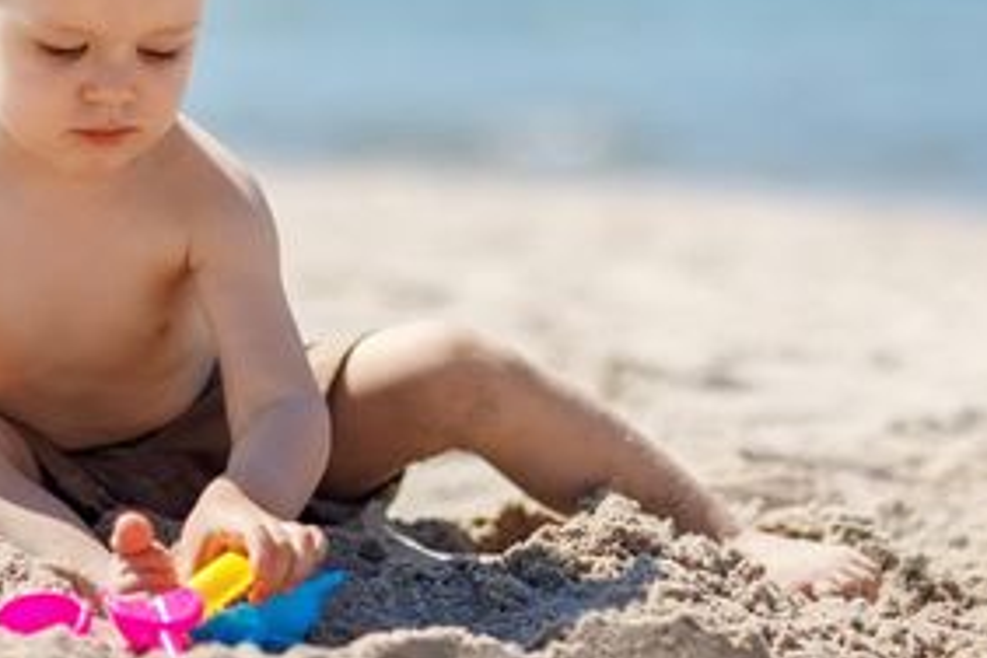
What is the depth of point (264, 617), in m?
2.221
